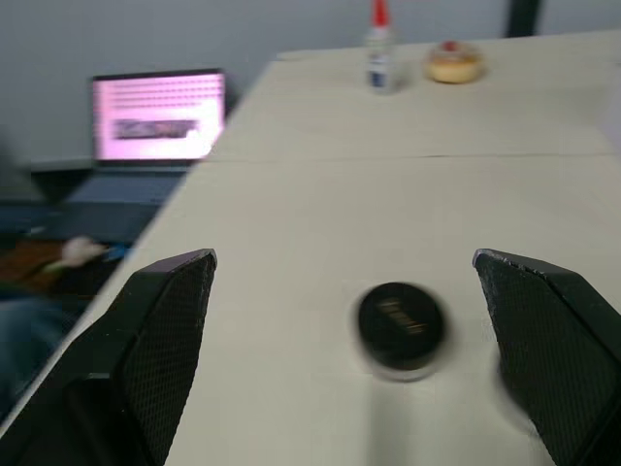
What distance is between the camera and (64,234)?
0.811 m

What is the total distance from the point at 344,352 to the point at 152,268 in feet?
0.556

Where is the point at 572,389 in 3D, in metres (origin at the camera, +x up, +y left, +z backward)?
(-0.027, -0.046, -0.065)

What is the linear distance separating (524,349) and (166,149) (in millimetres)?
931

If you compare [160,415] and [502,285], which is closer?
[160,415]

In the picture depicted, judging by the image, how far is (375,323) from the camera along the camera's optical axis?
212 mm

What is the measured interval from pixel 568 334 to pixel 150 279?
3.03 inches

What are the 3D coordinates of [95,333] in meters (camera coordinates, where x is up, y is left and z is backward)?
(-0.017, 0.035, -0.061)

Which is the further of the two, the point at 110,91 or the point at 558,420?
the point at 110,91

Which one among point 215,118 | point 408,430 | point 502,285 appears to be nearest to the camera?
point 502,285

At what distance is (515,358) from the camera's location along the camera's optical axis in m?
0.081

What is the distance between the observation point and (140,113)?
0.898 m

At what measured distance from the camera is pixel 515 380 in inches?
3.15

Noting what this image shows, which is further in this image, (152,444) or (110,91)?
(110,91)

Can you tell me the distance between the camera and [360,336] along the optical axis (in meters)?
0.211

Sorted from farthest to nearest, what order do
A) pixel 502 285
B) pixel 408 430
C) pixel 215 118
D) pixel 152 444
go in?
pixel 215 118 > pixel 408 430 > pixel 502 285 > pixel 152 444

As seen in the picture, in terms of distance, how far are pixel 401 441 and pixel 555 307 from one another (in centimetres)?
14.6

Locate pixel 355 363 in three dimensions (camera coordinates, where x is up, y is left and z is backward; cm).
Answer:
(-7.6, -2.7, -22.0)

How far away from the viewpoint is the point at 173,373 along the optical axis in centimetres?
7.2

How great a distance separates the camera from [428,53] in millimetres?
629

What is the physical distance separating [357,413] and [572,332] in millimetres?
155

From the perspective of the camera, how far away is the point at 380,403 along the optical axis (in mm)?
200
